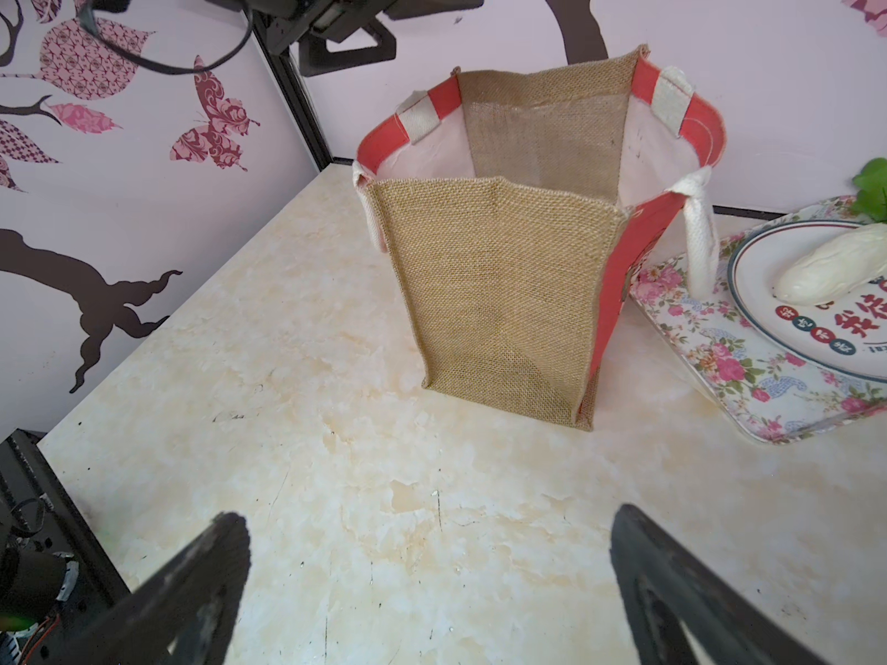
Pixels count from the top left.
the burlap tote bag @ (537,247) approach depth from the jaw tips ... 18.9 centimetres
Own-frame vertical TCP shift toward the burlap tote bag ... Up
the floral tray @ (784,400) left-right relation to gripper ... Right
L/R offset from the jaws to the burlap tote bag ... Right by 7.3 centimetres
end effector to the floral tray axial ... 22.0 centimetres
